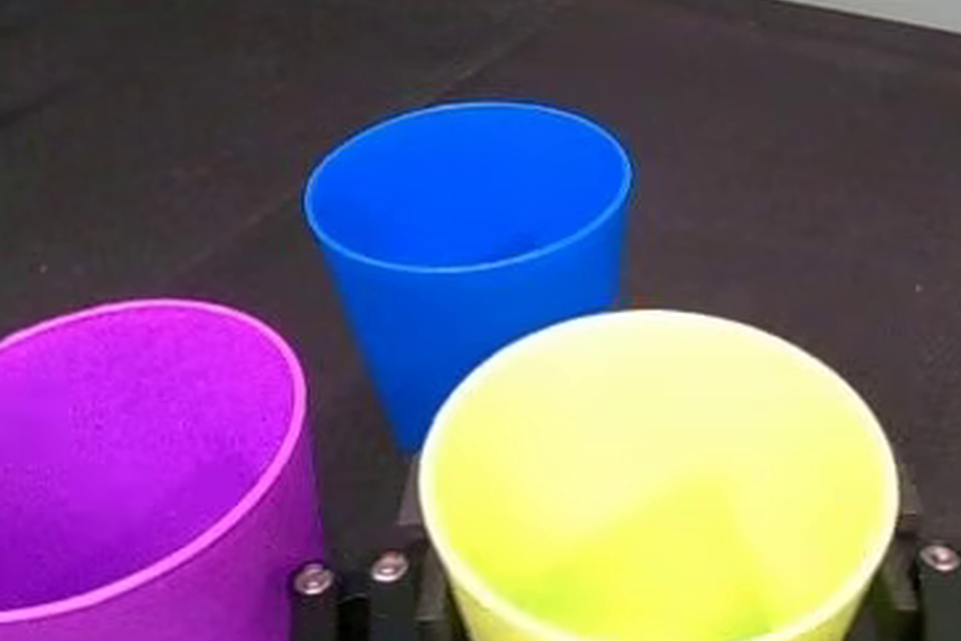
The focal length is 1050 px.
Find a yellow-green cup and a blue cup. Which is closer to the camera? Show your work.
Yellow-green cup: at (657, 491), depth ≈ 18.4 cm
Blue cup: at (467, 218), depth ≈ 24.3 cm
Depths: 18.4 < 24.3
Closer to the camera: yellow-green cup
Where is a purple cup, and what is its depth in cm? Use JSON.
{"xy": [86, 515], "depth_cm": 18.7}
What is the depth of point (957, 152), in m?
0.362
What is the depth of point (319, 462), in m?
0.258
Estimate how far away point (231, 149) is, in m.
0.388
